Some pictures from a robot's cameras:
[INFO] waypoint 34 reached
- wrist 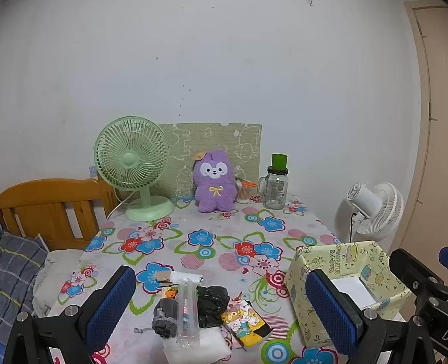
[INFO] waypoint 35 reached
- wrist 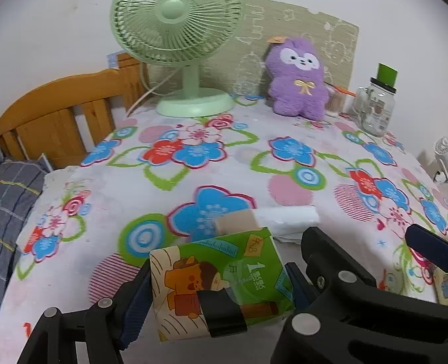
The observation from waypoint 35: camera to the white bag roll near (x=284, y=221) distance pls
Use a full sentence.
The white bag roll near (x=284, y=221) sits 156 mm from the camera.

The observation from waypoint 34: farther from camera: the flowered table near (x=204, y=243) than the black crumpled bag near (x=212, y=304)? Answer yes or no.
Yes

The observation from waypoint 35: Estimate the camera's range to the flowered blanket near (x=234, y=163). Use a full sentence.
The depth at the flowered blanket near (x=234, y=163) is 261 mm.

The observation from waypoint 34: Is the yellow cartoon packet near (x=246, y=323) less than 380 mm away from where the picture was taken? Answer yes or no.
Yes

